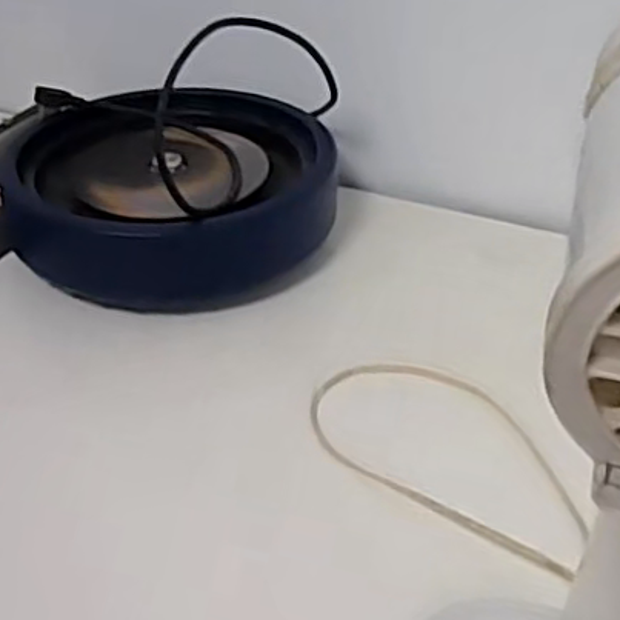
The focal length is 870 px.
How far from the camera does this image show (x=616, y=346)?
214mm

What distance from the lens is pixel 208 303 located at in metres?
0.717

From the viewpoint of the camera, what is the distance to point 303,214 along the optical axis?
0.742 meters

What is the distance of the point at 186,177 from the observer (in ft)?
2.508

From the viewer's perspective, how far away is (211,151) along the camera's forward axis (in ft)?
2.628
